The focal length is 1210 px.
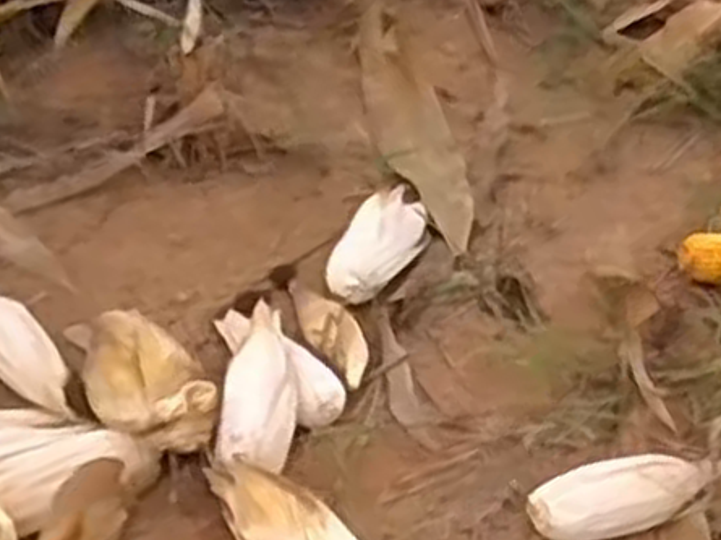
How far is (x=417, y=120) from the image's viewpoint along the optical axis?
163.6 cm

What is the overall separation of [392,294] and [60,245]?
1.232 feet

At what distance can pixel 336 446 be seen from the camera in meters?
1.136

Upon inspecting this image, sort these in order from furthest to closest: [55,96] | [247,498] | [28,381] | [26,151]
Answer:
1. [55,96]
2. [26,151]
3. [28,381]
4. [247,498]

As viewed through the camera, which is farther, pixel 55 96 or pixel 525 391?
pixel 55 96

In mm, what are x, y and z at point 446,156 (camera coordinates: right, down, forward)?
(112, -147, 1562)

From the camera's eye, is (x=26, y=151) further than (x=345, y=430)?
Yes

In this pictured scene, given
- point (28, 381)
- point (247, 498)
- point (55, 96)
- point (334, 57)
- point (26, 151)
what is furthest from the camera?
point (334, 57)

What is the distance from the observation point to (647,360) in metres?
1.295

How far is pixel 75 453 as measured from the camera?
1.119 metres

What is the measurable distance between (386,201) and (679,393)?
403 mm

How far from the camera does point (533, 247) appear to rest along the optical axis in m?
1.383

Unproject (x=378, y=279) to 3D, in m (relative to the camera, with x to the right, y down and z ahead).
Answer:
(0.020, 0.011, 1.315)

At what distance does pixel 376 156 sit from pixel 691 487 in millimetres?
644

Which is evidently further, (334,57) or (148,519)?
(334,57)

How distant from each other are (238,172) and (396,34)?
0.403 meters

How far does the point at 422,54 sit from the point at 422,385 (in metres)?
0.681

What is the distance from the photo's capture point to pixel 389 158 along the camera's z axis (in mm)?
1575

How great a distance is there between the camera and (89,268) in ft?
4.448

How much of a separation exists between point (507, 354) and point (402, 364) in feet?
0.363

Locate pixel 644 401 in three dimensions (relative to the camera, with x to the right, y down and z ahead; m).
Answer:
(0.284, 0.132, 1.192)

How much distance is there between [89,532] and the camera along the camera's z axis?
0.987 meters

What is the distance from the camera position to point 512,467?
1.148 metres
